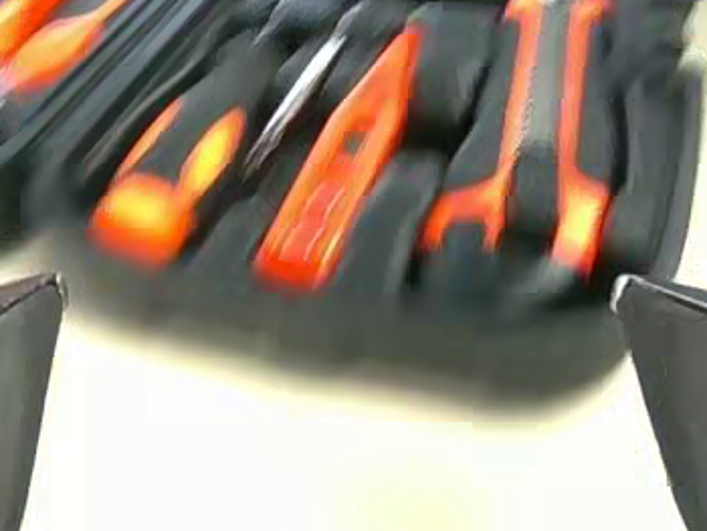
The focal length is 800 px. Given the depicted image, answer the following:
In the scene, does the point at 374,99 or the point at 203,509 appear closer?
the point at 203,509

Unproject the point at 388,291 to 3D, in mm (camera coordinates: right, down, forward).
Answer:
(7, 5, 163)

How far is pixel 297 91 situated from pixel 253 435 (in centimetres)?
9.8

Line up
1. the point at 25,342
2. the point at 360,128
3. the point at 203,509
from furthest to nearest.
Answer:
the point at 360,128 > the point at 203,509 > the point at 25,342

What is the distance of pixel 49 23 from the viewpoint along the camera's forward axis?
0.819 ft

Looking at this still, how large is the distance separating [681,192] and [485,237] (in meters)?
0.04

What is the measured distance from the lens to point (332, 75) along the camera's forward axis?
22.9 cm

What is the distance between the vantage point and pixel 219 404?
0.18m

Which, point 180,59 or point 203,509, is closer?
point 203,509

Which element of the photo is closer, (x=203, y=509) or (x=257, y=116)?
(x=203, y=509)

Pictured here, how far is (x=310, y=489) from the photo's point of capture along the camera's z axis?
16.6 centimetres

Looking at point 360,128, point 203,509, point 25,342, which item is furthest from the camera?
point 360,128

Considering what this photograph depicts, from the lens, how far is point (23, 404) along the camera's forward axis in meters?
0.09

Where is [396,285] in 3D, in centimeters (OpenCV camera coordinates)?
(0.9, 0.4, 16.5)

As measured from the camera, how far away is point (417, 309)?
16.1cm

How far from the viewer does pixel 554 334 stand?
0.16m

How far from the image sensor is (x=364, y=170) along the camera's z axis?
0.19m

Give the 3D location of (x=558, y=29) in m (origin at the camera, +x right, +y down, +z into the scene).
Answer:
(0.059, -0.069, 0.237)

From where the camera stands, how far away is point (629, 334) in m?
0.11

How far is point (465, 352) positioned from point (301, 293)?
35mm

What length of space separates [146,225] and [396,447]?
74 millimetres

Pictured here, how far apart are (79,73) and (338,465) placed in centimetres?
12.6

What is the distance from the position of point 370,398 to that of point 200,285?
0.05 metres
